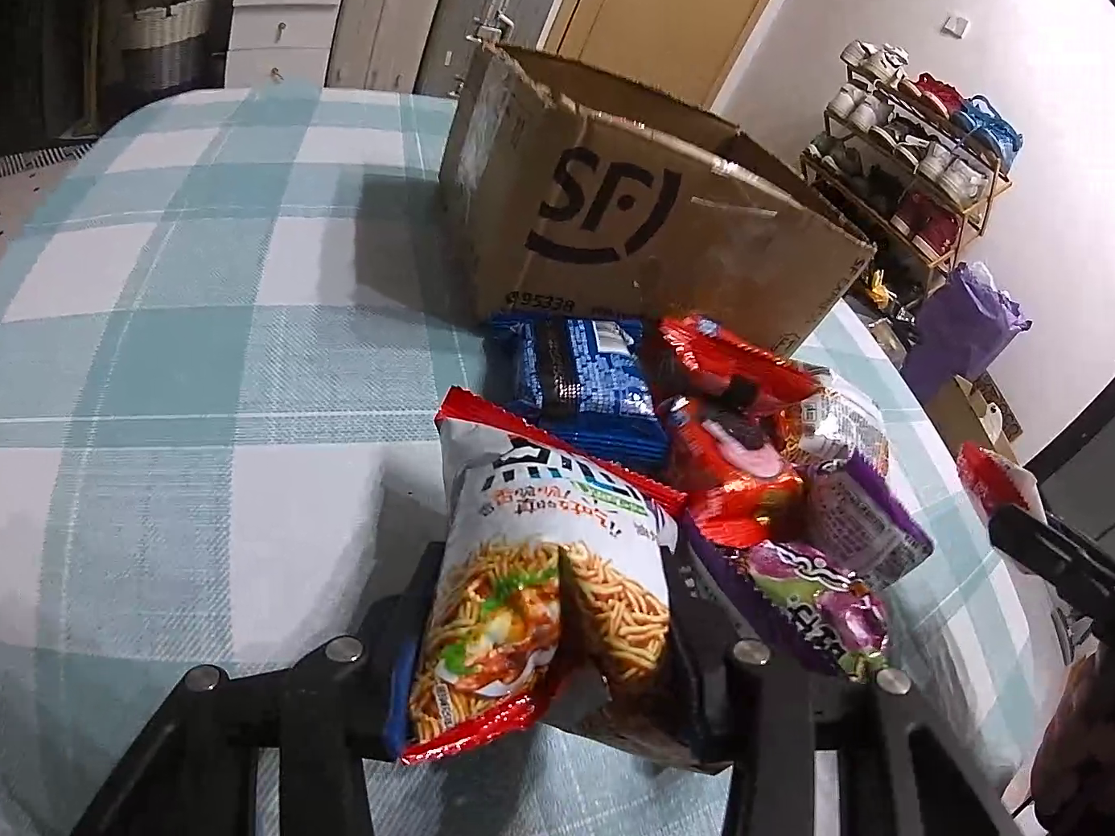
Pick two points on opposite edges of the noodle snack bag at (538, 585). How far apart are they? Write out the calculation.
Real size ≈ 4.4 cm
Edge pixels: (439, 575), (667, 599)
Size in pixels = √((667 − 439)² + (599 − 575)²) = 229 px
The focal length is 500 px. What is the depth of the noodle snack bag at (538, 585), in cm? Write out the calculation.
Depth = focal length × real size / size in pixels = 500 × 4.4 / 229 = 9.6 cm
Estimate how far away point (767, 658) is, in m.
0.073
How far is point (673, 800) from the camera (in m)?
0.121
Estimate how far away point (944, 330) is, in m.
1.073
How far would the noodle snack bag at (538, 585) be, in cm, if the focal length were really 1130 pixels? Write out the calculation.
Depth = focal length × real size / size in pixels = 1130 × 4.4 / 229 = 21.7 cm
